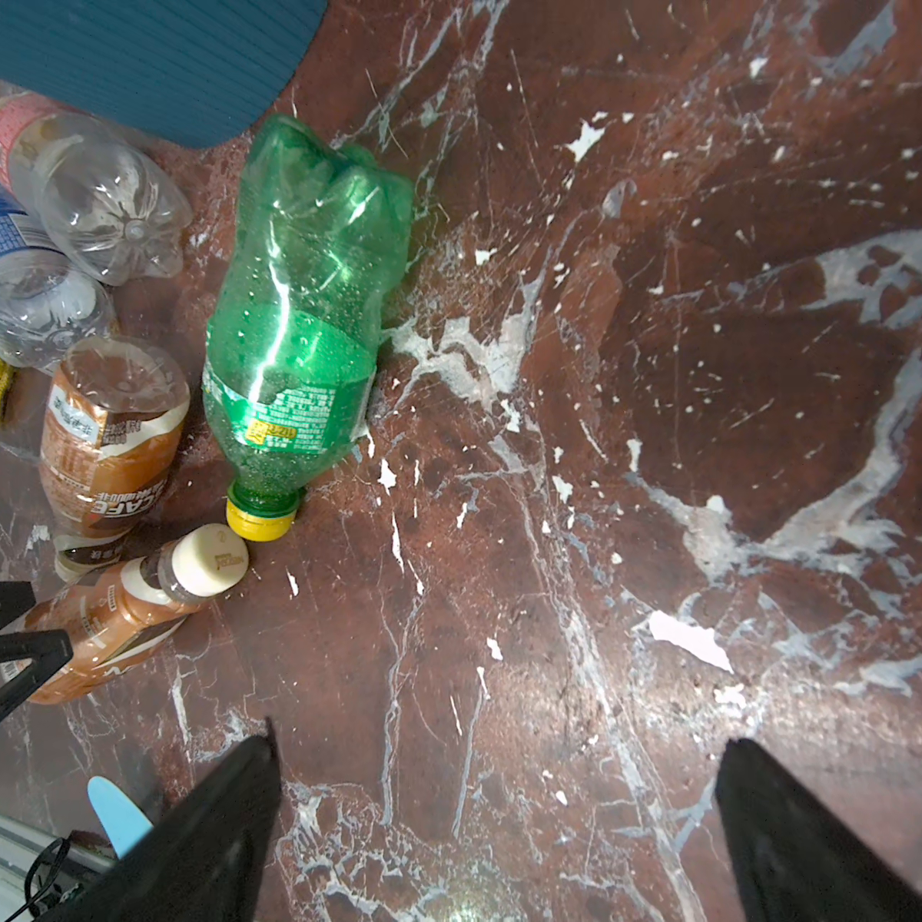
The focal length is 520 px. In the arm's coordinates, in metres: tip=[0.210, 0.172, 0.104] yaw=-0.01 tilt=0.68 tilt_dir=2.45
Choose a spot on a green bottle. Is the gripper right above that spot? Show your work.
Green bottle: at (300, 321)
Where the gripper would land: (635, 608)
Offset right in the picture ≈ -0.097 m
Offset up in the picture ≈ 0.090 m
Picture right, in the arm's axes = (cos(yaw), sin(yaw)) = (cos(-0.01), sin(-0.01)) = (1.000, -0.010)
Picture up, in the arm's axes = (-sin(yaw), cos(yaw)) = (0.010, 1.000)
Move = offset right · picture right + offset up · picture up = -0.097 · (1.000, -0.010) + 0.090 · (0.010, 1.000) = (-0.096, 0.091) m
New position = tip + move = (0.210, 0.172) + (-0.096, 0.091) = (0.114, 0.263) m
Length of the move = √((-0.096)² + 0.091²) = 0.132 m
Lined up (within 0.02 m)? 0.132 ≥ 0.02, so no
